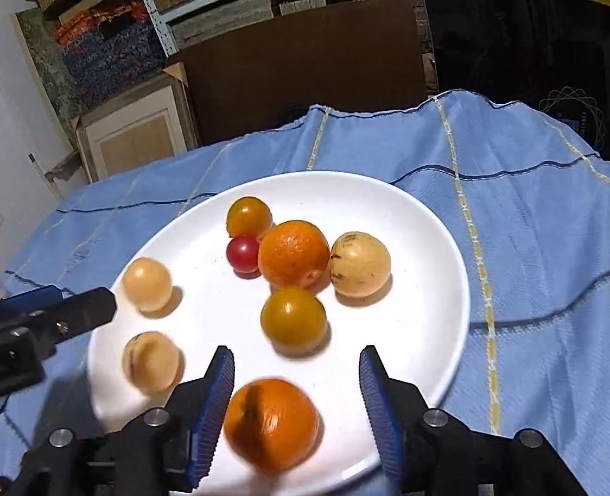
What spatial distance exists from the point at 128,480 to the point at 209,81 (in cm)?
126.1

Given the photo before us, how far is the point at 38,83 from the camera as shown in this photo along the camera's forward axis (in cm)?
102.4

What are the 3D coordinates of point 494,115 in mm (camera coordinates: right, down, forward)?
(243, -174, 356)

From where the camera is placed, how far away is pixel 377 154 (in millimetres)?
345

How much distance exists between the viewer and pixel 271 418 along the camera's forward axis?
127 mm

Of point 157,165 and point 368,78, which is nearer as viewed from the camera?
point 157,165

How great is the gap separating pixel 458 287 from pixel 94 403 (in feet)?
0.74

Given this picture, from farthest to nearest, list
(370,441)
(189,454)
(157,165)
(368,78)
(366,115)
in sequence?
(368,78) → (157,165) → (366,115) → (370,441) → (189,454)

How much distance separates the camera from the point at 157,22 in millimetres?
962

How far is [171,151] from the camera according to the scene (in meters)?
1.20

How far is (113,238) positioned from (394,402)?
40.6cm

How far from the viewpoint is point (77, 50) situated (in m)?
1.09

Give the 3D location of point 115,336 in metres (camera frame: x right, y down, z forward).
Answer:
(-0.141, 0.064, 0.213)

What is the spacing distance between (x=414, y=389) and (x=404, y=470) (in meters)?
0.03

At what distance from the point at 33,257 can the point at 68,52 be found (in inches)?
53.14

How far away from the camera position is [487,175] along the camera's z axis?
0.28 metres

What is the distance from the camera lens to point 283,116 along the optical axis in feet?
3.73

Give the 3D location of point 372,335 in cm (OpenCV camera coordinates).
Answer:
(4.0, 5.2, 19.1)

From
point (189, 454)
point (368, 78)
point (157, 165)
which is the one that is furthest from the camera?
point (368, 78)

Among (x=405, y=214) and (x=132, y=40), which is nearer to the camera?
(x=405, y=214)

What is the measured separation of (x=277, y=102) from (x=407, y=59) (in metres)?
0.47

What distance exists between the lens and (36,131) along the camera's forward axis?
3.515ft

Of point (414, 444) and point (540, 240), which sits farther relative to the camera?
point (540, 240)
